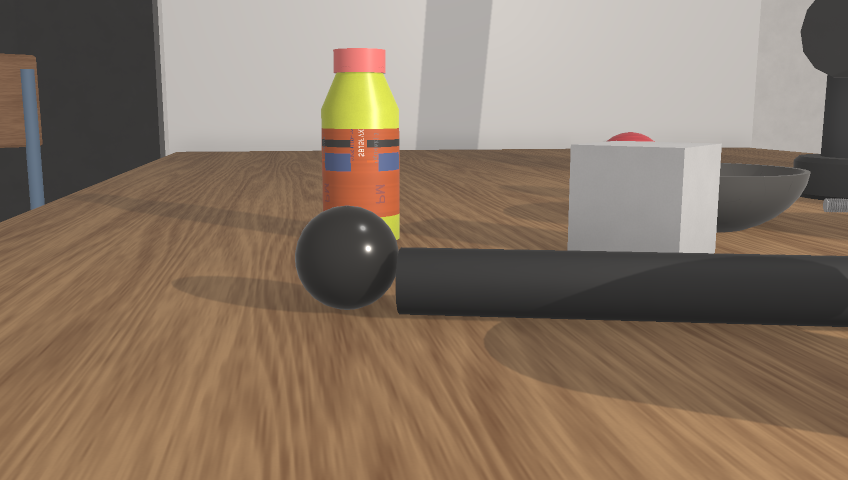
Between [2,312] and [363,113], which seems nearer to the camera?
[2,312]

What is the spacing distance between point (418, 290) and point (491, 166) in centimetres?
77.9

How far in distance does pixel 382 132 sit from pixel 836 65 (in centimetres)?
42.6

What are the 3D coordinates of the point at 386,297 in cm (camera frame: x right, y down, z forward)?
(-1.5, 2.4, 32.6)

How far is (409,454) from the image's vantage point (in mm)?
179

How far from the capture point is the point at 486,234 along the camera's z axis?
0.488 meters

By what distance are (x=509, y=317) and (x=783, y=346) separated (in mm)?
92

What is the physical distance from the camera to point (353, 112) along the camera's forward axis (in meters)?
0.441

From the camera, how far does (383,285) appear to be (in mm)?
296

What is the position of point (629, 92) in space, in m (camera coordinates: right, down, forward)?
(0.388, -0.278, 1.502)

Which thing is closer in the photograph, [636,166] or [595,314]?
[595,314]

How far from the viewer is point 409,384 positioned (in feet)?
0.735

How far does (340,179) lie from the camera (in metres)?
0.449

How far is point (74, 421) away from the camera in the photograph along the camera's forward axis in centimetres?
19.8

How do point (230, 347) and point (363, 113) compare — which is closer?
point (230, 347)

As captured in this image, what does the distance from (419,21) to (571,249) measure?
3.545 ft

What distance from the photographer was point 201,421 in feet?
0.648
